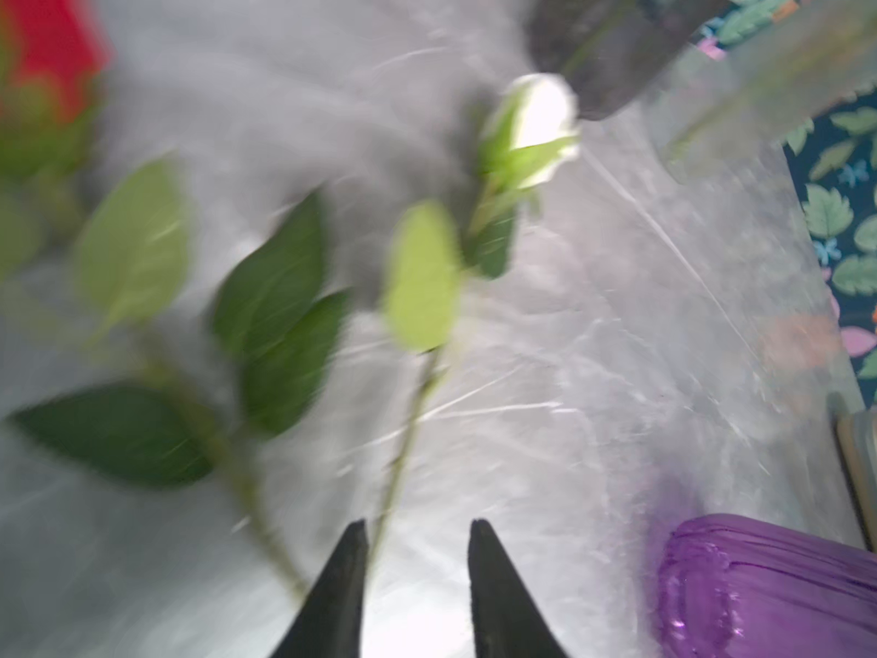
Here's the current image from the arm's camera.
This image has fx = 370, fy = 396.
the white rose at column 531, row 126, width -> 5.1 cm.
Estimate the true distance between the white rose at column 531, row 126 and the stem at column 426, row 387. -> 13.6 cm.
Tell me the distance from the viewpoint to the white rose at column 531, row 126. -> 18.9 cm.
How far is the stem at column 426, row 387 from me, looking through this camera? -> 16.8 cm.
